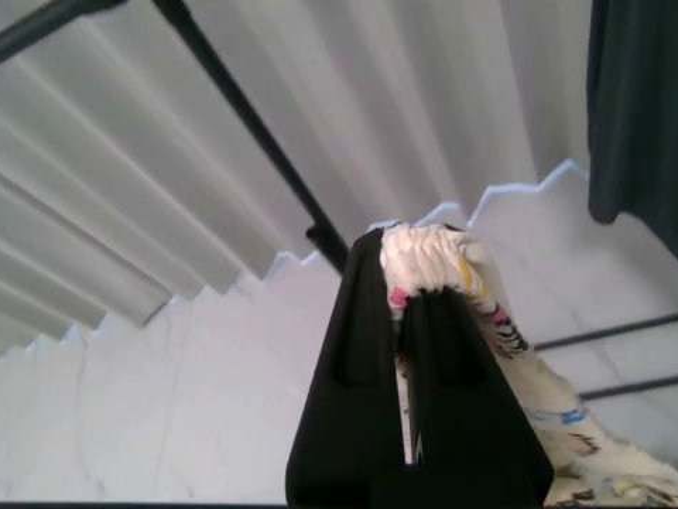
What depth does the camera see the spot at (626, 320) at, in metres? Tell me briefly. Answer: Looks like 1.09 m.
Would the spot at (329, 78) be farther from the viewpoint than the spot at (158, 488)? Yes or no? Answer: No
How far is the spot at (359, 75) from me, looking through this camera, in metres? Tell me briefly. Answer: 1.13 m.
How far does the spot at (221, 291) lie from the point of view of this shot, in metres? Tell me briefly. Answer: The spot at (221, 291) sits about 1.75 m away.
